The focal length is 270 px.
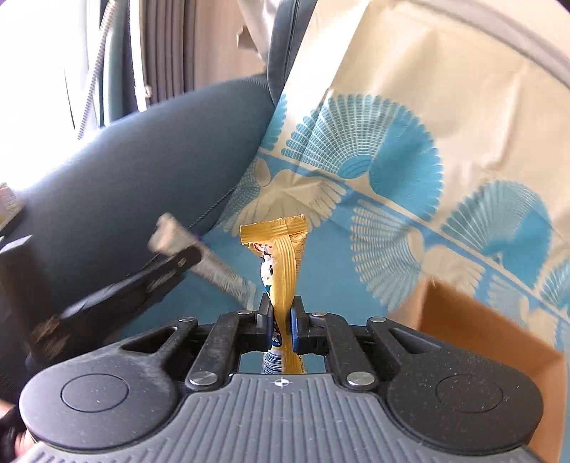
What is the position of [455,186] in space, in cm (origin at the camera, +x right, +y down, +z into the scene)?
(27.7, -8.4, 35.4)

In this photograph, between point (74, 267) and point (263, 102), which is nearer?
point (74, 267)

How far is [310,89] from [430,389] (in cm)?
44.2

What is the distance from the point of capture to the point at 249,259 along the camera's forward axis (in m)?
0.349

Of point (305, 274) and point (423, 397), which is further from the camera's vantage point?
point (305, 274)

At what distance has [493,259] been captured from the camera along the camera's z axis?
36.0 centimetres

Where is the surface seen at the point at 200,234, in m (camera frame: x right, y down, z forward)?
(-0.116, -0.006, 0.365)

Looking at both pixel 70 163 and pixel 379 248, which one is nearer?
pixel 70 163

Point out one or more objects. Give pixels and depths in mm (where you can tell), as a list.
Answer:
- golden-yellow snack packet (283, 256): 116 mm
- silvery packet (214, 267)
- open cardboard box (481, 328): 243 mm

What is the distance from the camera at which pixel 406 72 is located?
1.094ft

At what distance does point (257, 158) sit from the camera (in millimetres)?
423

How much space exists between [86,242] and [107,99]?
0.513 metres

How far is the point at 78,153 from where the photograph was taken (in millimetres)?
200

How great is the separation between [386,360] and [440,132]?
412 millimetres

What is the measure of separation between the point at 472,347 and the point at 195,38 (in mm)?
1031

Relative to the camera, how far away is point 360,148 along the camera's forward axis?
0.371 meters

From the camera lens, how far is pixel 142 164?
0.240 meters

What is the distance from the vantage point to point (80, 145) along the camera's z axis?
0.206 meters
